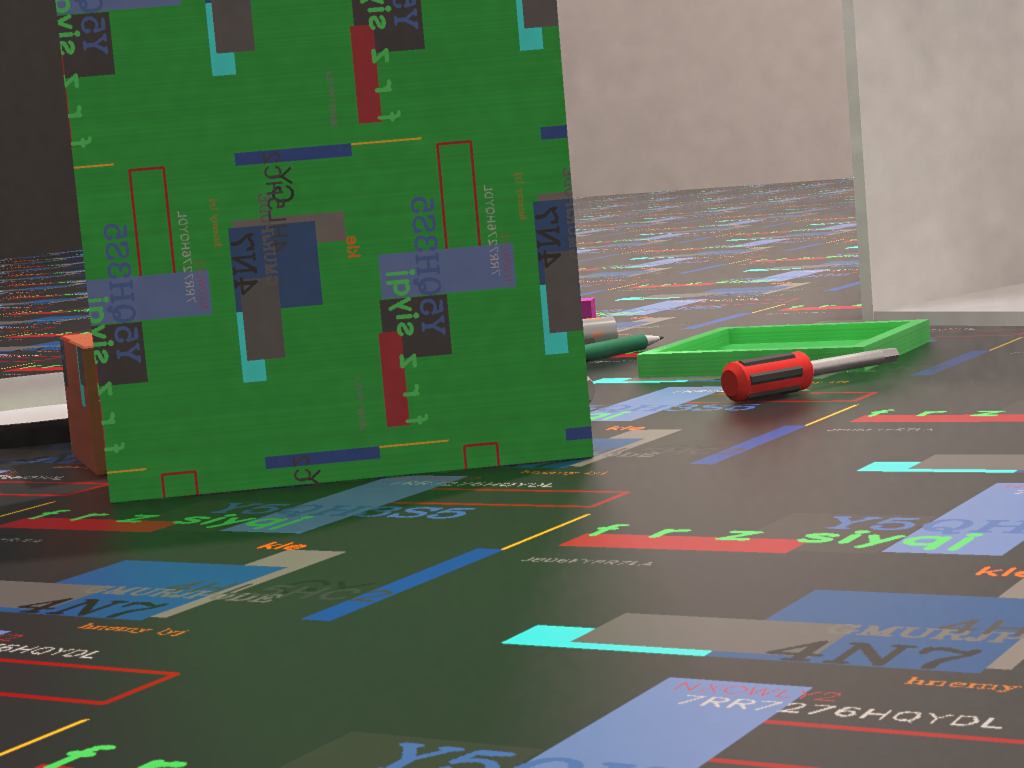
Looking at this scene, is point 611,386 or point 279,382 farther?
point 611,386

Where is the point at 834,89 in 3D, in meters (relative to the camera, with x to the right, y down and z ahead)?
(0.725, -0.662, 4.515)

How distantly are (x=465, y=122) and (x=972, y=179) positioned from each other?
59.2 cm

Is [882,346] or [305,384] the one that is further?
[882,346]

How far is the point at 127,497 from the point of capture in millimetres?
772

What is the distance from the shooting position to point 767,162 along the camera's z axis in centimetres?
462.4

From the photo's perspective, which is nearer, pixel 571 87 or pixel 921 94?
pixel 921 94

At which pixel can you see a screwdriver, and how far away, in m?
(790, 372), 0.913 m

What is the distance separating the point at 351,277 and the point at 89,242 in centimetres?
10.0

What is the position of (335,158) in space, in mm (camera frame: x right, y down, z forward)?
(-67, -86, 763)

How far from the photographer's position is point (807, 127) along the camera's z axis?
14.965 feet

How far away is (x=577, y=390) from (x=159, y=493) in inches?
6.54

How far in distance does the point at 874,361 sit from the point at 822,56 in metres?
3.68

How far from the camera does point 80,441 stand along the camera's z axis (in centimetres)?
88.9

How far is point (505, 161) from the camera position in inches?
30.25

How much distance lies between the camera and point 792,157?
459.0cm

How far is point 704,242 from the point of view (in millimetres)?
2311

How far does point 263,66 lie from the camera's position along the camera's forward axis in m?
0.76
